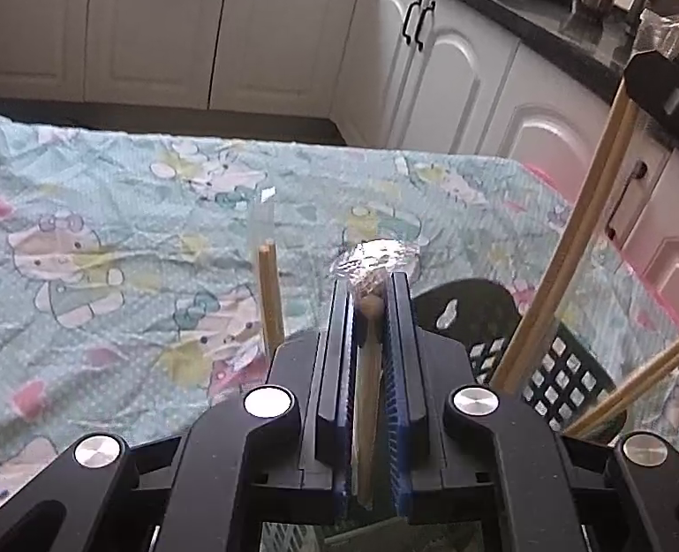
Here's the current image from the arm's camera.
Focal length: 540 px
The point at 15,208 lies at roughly 42.7 cm from the camera.
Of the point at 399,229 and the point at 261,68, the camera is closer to the point at 399,229.
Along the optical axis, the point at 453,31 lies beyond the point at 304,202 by 52.7 cm.
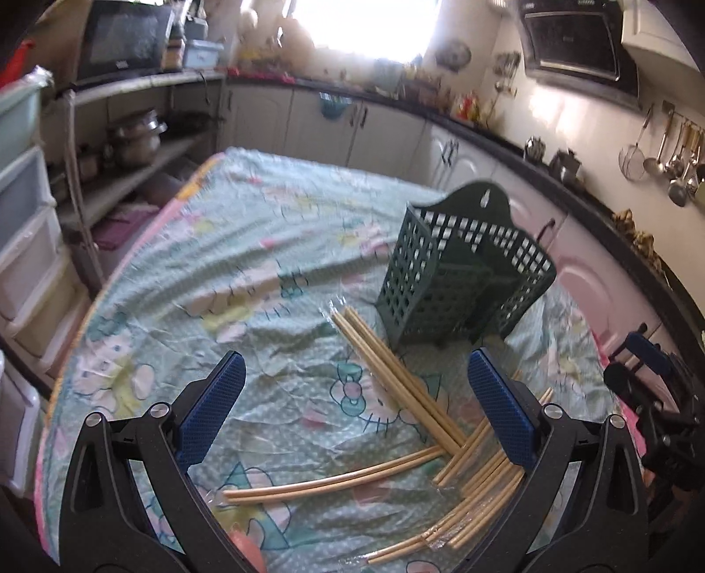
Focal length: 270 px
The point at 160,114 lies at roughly 109.0 cm from the camera.
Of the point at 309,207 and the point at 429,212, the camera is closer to the point at 429,212.
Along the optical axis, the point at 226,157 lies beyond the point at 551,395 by 25.9 cm.
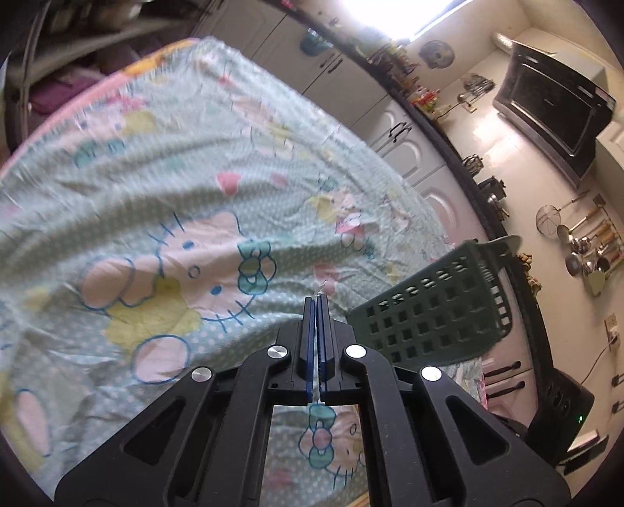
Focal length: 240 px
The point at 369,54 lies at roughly 141.1 cm from the camera.
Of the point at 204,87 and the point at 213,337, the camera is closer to the point at 213,337.
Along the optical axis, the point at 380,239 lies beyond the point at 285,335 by 21.8 cm.
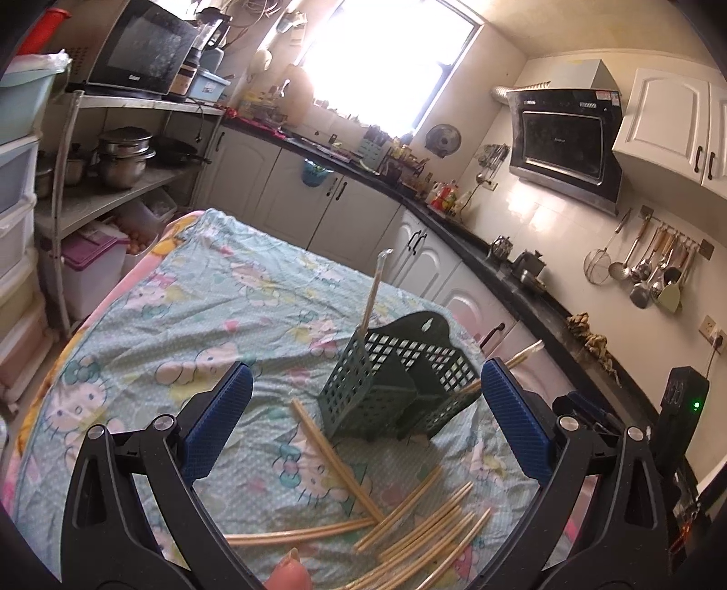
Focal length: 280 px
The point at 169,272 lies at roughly 37.0 cm from the camera.
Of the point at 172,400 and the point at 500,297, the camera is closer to the point at 172,400.
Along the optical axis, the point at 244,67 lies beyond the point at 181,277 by 92.3 cm.
